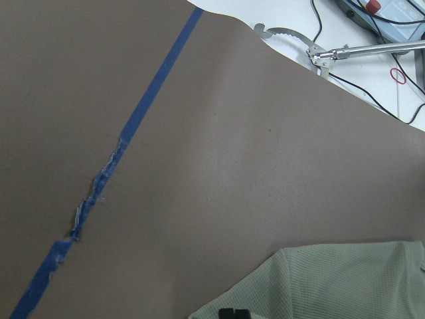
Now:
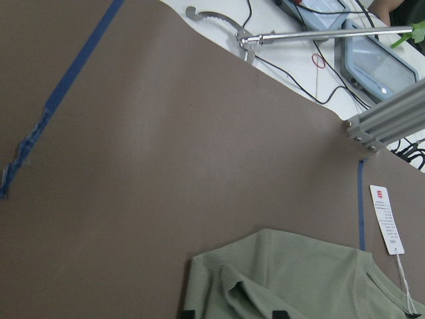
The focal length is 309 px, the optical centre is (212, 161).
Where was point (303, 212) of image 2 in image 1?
out of view
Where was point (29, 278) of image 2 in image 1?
out of view
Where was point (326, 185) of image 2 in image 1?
out of view
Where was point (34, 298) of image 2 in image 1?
out of view
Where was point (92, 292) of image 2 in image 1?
out of view
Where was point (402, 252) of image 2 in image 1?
out of view
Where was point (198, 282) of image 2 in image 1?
out of view
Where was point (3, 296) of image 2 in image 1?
out of view
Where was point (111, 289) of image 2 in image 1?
out of view
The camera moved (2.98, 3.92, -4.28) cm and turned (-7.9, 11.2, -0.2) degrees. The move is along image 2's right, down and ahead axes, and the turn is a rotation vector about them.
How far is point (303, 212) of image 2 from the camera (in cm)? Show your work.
Match in image 1: out of view, so can't triangulate
Depth by eye ≈ 38.1 cm
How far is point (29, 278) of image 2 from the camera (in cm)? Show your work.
Match in image 1: out of view, so can't triangulate
Depth by eye ≈ 21.9 cm
